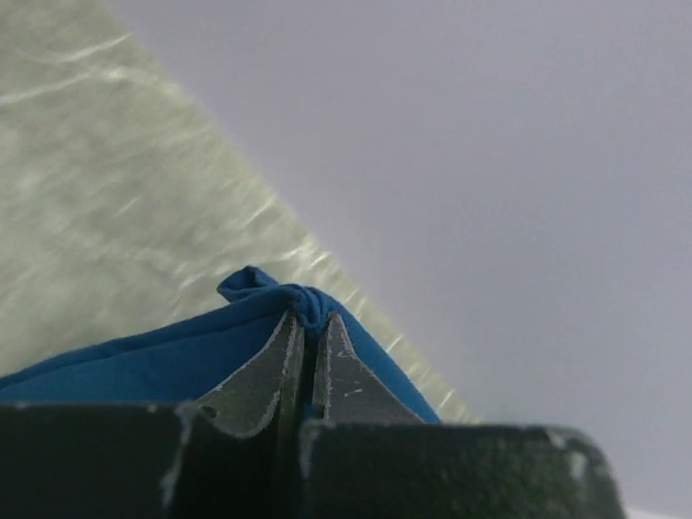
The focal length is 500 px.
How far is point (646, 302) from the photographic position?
466 millimetres

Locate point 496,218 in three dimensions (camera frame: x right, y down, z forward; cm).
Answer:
(14.2, -3.9, 47.3)

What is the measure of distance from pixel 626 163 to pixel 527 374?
0.37 metres

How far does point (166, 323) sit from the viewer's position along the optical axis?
49.3 centimetres

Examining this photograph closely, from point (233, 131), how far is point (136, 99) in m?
0.10

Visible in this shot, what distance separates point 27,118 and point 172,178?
13.7cm

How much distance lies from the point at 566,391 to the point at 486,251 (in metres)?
0.27

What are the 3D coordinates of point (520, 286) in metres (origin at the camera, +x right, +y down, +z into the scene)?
(0.186, 0.029, 0.533)

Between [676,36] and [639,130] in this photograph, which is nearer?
[676,36]

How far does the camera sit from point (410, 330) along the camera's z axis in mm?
713

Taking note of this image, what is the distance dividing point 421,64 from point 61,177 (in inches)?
12.94

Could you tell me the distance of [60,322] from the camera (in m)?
0.43

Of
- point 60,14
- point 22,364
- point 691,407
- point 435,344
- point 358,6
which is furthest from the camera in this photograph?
point 435,344

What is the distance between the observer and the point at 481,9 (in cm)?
33.6

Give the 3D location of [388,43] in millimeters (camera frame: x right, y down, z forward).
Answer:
(33, -167, 387)

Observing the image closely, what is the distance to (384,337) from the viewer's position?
0.71 m

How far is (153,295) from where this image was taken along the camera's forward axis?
1.597ft

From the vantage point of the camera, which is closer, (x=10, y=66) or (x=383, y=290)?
(x=10, y=66)

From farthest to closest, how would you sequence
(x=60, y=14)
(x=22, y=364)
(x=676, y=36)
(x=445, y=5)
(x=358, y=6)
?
1. (x=60, y=14)
2. (x=22, y=364)
3. (x=358, y=6)
4. (x=445, y=5)
5. (x=676, y=36)

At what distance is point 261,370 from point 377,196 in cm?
44.4

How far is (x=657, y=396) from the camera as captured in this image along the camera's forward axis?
0.57m

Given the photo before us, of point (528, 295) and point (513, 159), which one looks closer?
point (513, 159)

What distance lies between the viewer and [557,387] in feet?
2.15
